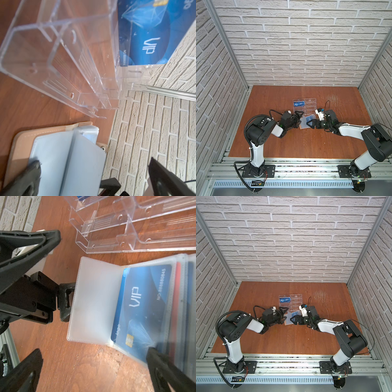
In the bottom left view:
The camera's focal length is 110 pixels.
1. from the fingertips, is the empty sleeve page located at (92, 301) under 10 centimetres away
Yep.
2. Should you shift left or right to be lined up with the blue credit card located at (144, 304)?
Looks like right.
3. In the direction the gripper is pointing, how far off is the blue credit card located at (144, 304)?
That'd be 2.5 centimetres.
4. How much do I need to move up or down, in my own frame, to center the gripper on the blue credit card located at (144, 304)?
Shift 3.2 centimetres up to line up.
